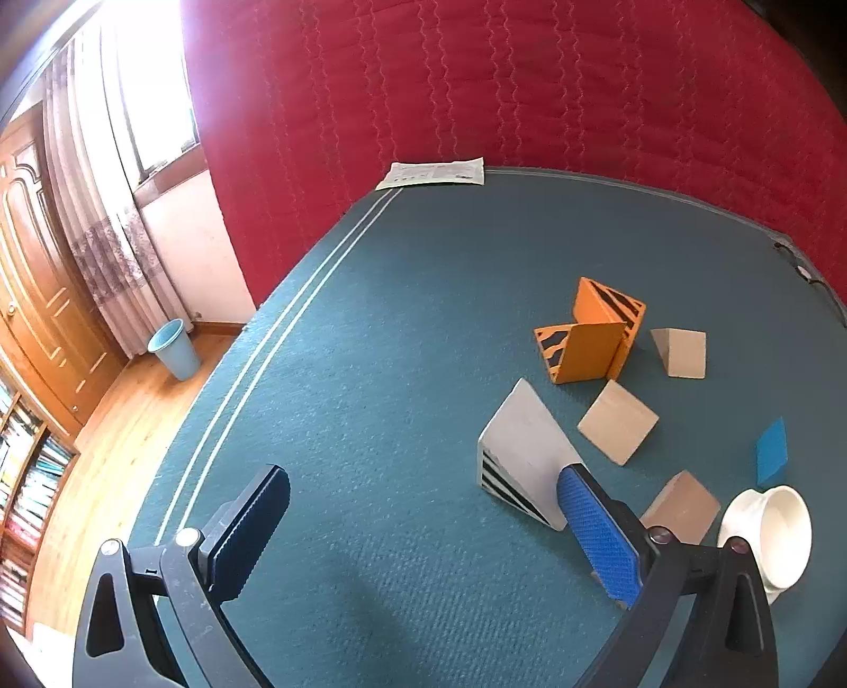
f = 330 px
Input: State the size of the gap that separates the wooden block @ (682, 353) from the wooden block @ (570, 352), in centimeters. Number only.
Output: 4.3
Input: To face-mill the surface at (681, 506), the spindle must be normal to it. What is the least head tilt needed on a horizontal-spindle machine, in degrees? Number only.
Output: 88
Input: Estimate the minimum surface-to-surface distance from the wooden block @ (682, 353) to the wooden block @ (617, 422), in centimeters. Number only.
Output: 4.8
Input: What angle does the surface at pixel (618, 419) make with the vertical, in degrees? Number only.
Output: 45
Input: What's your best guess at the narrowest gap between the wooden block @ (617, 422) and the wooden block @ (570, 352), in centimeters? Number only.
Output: 1.6
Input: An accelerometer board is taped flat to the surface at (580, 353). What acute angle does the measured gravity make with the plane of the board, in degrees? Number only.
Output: 1
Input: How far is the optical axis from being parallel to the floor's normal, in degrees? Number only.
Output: 46
